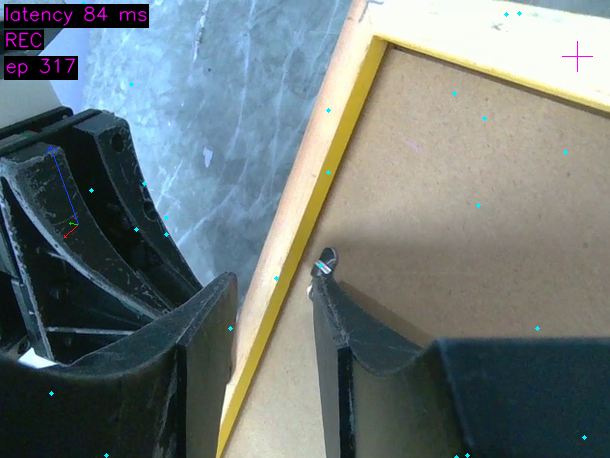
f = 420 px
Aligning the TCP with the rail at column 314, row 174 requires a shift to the right.
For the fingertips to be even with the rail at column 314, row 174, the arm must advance 2.8 centimeters.
